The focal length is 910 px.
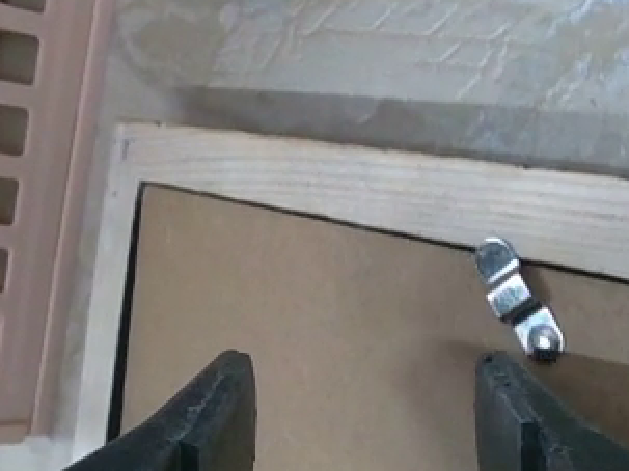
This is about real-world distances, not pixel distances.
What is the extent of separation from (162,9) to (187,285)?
0.283ft

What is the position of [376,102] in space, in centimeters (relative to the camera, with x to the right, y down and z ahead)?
(1.4, -2.9, 19.8)

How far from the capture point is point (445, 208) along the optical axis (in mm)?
160

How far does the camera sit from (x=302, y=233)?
0.613 feet

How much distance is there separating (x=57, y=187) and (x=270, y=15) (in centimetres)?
9.1

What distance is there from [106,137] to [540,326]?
16.6cm

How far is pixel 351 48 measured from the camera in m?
0.203

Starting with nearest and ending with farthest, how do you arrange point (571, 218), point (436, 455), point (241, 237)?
1. point (571, 218)
2. point (436, 455)
3. point (241, 237)

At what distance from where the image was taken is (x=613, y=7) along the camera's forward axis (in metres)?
0.159

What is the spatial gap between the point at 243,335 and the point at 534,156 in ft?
0.245

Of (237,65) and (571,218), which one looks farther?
(237,65)

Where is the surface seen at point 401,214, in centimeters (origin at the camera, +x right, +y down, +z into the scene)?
(1.6, -0.4, 16.7)

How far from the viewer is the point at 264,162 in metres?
0.195

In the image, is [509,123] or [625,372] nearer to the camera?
[625,372]

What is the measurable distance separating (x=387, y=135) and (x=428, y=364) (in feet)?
0.180

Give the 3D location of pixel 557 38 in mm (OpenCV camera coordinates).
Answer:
(45, -36, 166)

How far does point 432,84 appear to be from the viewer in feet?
0.613

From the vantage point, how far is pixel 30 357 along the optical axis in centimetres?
27.9

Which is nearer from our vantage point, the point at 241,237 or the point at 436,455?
the point at 436,455

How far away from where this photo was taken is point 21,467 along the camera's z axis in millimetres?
299

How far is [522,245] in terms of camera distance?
14.9cm

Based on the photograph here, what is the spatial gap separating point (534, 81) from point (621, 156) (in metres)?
0.024

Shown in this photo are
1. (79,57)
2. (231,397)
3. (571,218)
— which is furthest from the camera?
(79,57)
